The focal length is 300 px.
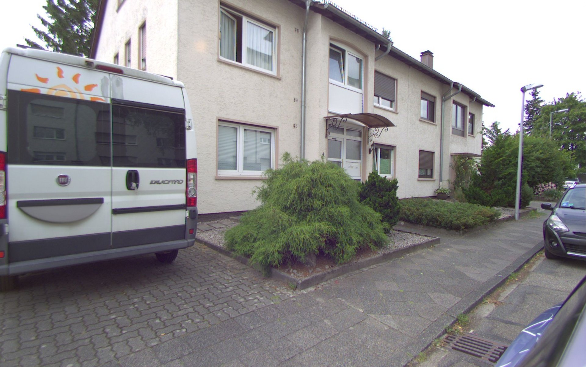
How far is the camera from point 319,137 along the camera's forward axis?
8769 mm

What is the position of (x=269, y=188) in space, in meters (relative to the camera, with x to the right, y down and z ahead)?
(-0.32, 0.14, 5.10)

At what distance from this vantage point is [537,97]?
40208 mm

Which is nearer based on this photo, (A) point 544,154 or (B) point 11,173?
(B) point 11,173

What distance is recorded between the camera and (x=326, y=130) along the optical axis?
29.3 feet

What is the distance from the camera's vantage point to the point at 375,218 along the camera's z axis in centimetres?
507

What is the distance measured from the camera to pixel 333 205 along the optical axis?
4.52 m

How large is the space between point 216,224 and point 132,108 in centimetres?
380

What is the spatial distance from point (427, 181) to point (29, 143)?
50.0 feet

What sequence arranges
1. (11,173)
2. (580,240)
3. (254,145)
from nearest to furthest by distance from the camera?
(11,173) < (580,240) < (254,145)

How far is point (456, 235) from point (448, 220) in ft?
1.28

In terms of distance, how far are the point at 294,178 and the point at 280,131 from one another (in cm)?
426

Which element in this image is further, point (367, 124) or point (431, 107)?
point (431, 107)

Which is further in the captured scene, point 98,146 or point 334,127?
point 334,127

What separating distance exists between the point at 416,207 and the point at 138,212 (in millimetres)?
7017

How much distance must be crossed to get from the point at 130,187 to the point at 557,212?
729 cm

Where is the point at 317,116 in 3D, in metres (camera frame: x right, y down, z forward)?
(0.84, -1.76, 8.84)

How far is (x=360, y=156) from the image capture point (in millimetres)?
10575

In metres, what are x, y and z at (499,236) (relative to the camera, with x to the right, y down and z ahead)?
(5.18, 1.34, 7.46)

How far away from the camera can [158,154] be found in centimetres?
363

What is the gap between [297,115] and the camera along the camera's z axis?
9.09 meters

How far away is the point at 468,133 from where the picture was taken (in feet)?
57.2

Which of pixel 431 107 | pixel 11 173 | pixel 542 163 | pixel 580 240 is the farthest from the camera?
pixel 542 163
